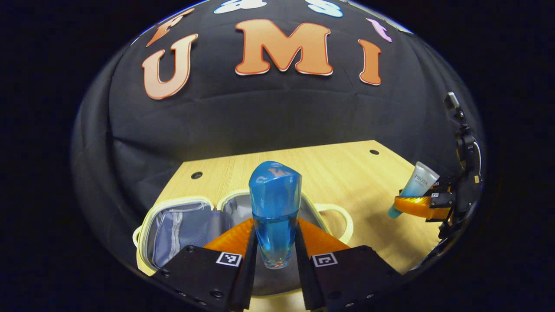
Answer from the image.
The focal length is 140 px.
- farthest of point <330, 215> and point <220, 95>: point <220, 95>
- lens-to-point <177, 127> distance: 19 in
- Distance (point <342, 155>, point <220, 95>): 25 in
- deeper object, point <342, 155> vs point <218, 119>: point <342, 155>
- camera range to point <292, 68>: 17 in
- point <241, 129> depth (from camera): 23 in
